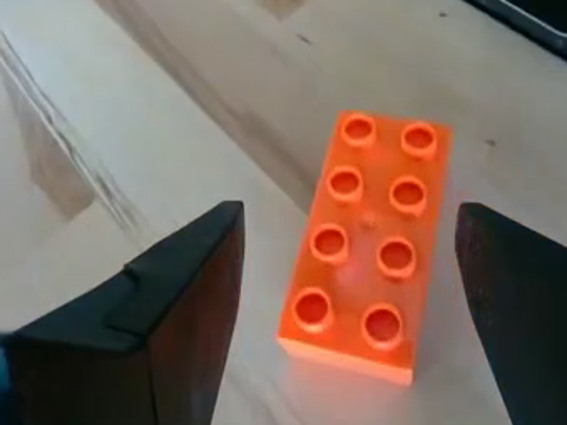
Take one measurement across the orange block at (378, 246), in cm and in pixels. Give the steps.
Actual size: about 3.0 cm
Endpoints: (304, 234), (429, 255)
Size in the image = sqrt((429 - 304)^2 + (255 - 234)^2) = 127 px
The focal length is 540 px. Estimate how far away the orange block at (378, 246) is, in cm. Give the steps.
Depth = focal length * actual size / size in the image = 540 * 3.0 / 127 = 12.8 cm
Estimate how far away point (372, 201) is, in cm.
13.4
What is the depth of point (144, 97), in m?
0.195
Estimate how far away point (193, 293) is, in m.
0.069
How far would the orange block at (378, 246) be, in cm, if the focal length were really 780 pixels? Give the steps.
Depth = focal length * actual size / size in the image = 780 * 3.0 / 127 = 18.4 cm
